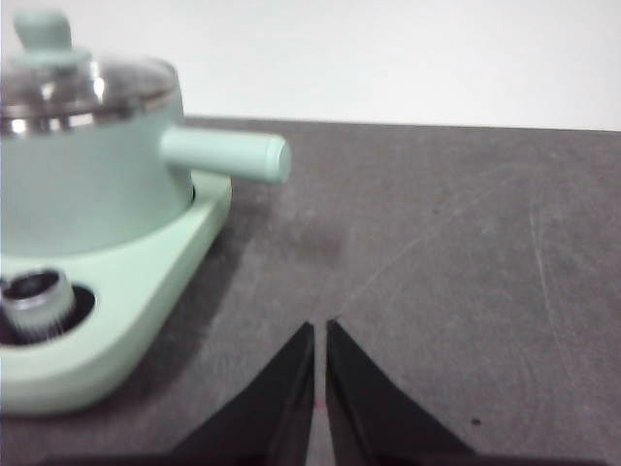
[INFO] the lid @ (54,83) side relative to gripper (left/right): left
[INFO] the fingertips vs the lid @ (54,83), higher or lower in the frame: lower
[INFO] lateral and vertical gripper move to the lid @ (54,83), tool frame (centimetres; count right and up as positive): -16, 6
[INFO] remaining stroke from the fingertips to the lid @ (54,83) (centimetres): 18
